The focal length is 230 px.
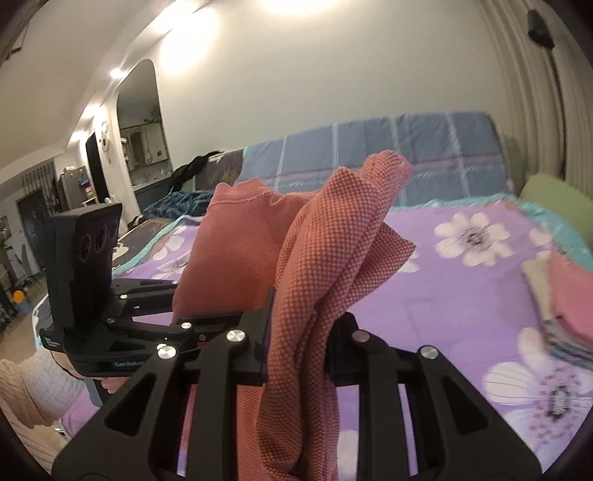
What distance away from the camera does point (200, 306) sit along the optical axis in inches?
6.08

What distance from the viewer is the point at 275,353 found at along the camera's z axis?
8.0 centimetres

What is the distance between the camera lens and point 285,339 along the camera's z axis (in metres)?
0.082

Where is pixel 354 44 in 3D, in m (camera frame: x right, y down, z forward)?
(0.350, -1.175, 1.008)

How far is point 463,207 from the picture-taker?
2.004ft

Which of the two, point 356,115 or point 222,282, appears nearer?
point 222,282

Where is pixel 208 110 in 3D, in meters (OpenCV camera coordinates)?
(-0.710, -0.988, 1.516)

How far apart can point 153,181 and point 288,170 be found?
286.9 cm

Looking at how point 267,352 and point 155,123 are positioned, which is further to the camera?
point 155,123

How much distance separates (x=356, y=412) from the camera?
0.183m

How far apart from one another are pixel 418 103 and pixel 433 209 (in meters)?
0.825

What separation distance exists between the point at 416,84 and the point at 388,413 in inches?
58.37

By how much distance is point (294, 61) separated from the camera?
1.173 meters

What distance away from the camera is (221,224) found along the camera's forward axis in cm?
18.0

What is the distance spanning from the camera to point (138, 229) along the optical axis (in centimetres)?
103.5

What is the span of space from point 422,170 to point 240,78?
4.469ft
